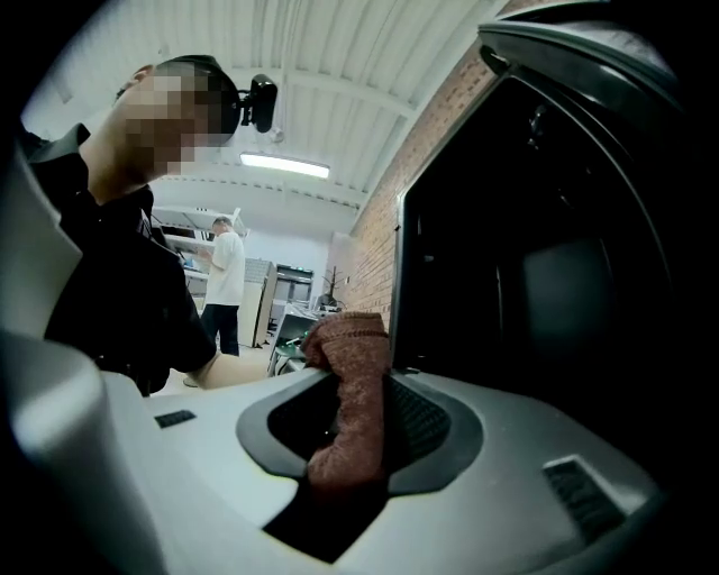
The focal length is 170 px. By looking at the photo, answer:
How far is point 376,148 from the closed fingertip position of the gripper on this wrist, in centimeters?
247.6

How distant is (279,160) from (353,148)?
3.058 feet

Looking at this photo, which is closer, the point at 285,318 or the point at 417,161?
the point at 285,318

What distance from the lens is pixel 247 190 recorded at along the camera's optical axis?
7.886 feet

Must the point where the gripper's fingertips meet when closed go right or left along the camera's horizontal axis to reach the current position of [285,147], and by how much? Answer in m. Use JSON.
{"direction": "left", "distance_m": 0.993}

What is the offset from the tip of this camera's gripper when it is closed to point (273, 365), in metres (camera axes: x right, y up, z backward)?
(-0.095, -0.039, -0.068)

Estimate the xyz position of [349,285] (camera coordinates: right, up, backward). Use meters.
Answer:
(-0.164, 0.007, -2.396)

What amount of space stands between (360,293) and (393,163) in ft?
4.81

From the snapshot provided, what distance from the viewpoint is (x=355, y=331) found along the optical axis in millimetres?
98

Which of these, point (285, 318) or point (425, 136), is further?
point (425, 136)

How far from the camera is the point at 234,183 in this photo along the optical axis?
228.7 centimetres

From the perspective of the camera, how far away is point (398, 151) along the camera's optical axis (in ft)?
4.84

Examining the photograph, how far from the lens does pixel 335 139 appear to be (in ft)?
5.57

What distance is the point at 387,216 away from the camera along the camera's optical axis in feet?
4.91

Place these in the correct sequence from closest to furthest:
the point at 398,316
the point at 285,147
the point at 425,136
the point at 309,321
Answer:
the point at 309,321, the point at 398,316, the point at 425,136, the point at 285,147

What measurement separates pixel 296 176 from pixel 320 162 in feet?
1.59

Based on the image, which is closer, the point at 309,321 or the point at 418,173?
the point at 309,321

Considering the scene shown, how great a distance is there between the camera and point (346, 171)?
219.6cm

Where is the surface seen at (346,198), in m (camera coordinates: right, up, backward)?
(-0.245, 1.444, -2.591)

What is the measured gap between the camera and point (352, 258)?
2.58 metres

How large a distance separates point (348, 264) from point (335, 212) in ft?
3.37

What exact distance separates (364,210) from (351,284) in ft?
3.71

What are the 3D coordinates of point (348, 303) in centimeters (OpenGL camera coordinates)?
(-17.0, -23.4, -225.5)

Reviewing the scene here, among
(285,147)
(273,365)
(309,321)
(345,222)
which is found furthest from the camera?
(345,222)

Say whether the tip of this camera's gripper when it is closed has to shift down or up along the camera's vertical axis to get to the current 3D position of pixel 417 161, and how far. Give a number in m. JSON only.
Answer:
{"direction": "up", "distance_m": 0.974}

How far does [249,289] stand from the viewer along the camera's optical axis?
9.347 feet

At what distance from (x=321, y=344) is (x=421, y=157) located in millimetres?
1367
